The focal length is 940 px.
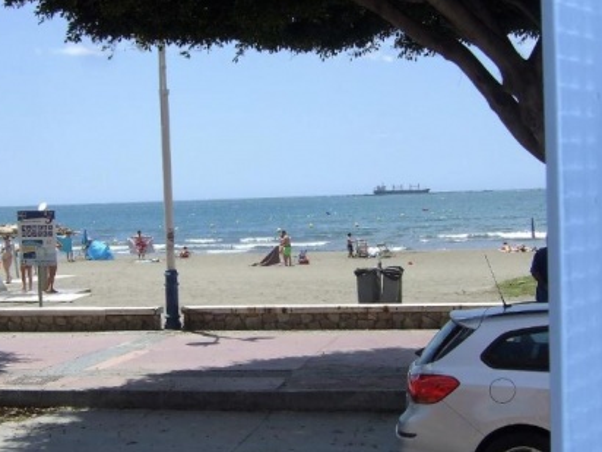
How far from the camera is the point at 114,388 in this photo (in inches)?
452

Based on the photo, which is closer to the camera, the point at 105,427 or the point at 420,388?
the point at 420,388

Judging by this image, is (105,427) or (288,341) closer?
(105,427)

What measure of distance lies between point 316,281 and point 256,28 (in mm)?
17305

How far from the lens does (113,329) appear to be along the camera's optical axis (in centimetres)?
1687

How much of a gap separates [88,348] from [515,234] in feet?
202

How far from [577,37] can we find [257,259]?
46681mm

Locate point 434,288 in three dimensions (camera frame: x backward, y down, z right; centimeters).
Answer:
(-2564, 170, 361)

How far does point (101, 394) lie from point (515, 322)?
6.01 m

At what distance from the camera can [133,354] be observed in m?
14.3

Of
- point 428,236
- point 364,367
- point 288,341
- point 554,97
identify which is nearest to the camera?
point 554,97

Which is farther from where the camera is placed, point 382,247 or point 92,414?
point 382,247

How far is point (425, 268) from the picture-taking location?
37170 mm

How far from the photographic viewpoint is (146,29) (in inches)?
478

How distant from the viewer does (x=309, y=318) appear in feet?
53.0

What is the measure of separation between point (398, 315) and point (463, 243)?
4925 centimetres

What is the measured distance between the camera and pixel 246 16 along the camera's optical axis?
12.0m

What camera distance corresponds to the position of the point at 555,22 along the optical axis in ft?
5.93

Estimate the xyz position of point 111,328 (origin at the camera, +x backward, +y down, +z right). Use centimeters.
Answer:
(-1688, 185, -343)

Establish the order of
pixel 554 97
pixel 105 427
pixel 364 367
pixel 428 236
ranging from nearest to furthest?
pixel 554 97 → pixel 105 427 → pixel 364 367 → pixel 428 236

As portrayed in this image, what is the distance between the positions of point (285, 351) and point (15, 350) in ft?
15.2

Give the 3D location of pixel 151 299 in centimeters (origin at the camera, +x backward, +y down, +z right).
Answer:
(-2383, 187, -382)

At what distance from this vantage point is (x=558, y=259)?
5.98 feet
